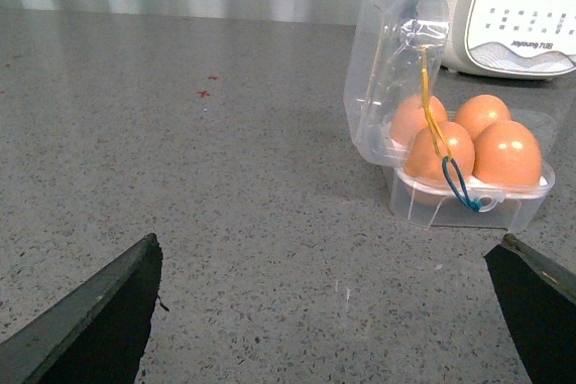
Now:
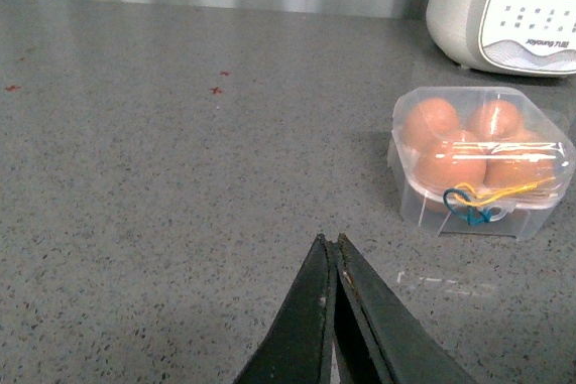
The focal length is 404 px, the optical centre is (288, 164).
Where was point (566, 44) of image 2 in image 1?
[550, 46]
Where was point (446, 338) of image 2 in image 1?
[439, 329]
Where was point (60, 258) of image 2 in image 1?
[37, 256]
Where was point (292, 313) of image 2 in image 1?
on the gripper
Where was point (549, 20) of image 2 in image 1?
[532, 22]
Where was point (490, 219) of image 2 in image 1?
[481, 209]
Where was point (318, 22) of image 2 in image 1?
[306, 31]
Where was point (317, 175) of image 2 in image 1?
[305, 173]
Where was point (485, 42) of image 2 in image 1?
[471, 45]
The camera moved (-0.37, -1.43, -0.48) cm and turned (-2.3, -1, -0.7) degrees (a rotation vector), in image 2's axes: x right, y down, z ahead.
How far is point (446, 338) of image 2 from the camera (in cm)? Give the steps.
In image 1: (439, 329)
Lens distortion: small
With the camera's turn undone = (439, 329) rotated by (2.3, 1, 0.7) degrees = (443, 313)
Parallax in y = 313 - 338 = -25 px
Pixels from centre = 313 - 164 = 149 px
Depth = (focal length · move down - pixels from centre · move ahead) / parallax = (404 · (-1.43) - 149 · (-0.48)) / (-25) = (-577.72 - (-71.52)) / (-25) = -506.2 / (-25) = 20.2 cm
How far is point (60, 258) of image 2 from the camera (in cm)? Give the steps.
In image 1: (37, 256)
Lens distortion: small
With the camera's turn undone = (37, 256) rotated by (2.3, 1, 0.7) degrees = (48, 235)
Parallax in y = 235 - 258 = -23 px
Pixels from centre = 235 - 164 = 71 px
Depth = (focal length · move down - pixels from centre · move ahead) / parallax = (404 · (-1.43) - 71 · (-0.48)) / (-23) = (-577.72 - (-34.08)) / (-23) = -543.64 / (-23) = 23.6 cm
